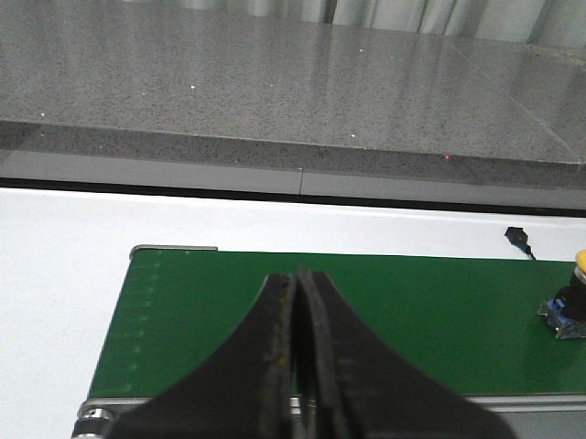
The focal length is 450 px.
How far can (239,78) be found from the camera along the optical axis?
2.409ft

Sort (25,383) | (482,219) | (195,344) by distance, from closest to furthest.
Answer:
(195,344) < (25,383) < (482,219)

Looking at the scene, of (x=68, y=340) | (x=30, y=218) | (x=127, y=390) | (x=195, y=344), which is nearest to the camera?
(x=127, y=390)

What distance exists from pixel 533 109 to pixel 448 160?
269mm

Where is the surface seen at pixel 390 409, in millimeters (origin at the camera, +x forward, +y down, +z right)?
(60, 28, 13)

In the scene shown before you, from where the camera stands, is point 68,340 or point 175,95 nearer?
point 68,340

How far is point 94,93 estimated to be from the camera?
622 millimetres

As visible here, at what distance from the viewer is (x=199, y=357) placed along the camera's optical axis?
332mm

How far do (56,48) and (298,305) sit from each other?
799 millimetres

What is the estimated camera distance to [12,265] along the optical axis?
0.48m

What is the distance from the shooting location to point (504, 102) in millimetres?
766

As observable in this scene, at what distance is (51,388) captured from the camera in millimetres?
373

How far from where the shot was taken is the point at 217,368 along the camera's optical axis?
72 millimetres

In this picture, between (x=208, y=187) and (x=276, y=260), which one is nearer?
(x=276, y=260)

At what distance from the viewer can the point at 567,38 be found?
1.17 m

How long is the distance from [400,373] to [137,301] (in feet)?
1.11

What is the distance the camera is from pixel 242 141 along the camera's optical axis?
0.57 m

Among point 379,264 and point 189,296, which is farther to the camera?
point 379,264

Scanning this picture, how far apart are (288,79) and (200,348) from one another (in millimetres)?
525

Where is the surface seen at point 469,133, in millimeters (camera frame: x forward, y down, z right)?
(646, -95, 251)

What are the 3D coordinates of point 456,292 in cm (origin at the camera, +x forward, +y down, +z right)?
(41.5, 8.6, 15.0)

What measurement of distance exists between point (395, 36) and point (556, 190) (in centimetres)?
58.1

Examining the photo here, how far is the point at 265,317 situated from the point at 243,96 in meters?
0.61
